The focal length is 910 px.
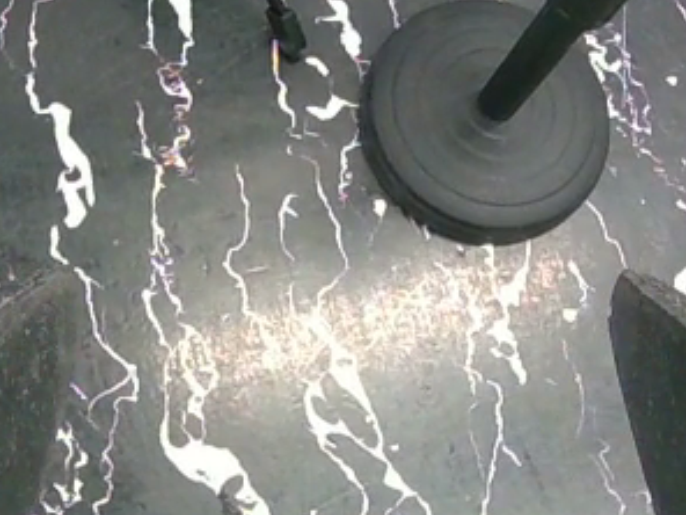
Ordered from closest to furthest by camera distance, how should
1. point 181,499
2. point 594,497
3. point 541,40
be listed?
point 541,40 → point 181,499 → point 594,497

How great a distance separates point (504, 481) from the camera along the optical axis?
0.359 meters

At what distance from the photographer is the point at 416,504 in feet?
1.154

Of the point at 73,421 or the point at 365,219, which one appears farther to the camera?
the point at 365,219

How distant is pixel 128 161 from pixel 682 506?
28.7 cm

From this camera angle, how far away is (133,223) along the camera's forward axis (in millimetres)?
360

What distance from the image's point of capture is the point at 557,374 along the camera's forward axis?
372 mm

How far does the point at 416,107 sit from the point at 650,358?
0.831ft

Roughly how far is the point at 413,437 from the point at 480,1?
0.625 ft

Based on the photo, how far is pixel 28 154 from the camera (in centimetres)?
36.0

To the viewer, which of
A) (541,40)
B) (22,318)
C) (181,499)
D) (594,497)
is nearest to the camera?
(22,318)

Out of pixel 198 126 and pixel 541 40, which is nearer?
pixel 541 40

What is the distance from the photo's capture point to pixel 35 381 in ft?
0.433

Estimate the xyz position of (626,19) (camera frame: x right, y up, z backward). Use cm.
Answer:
(13.5, 11.2, -42.0)

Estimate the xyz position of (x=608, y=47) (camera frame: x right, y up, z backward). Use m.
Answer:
(0.124, 0.098, -0.415)

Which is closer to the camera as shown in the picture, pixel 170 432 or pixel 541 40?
pixel 541 40

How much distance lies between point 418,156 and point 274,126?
0.062 metres

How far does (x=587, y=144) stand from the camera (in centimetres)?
38.6

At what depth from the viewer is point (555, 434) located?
0.366 metres

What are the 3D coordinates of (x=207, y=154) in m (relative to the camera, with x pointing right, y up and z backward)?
(-0.055, 0.043, -0.372)

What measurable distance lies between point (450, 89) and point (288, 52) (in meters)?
0.071

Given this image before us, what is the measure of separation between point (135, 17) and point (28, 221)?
0.098 m

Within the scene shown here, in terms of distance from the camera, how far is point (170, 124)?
37.2 cm
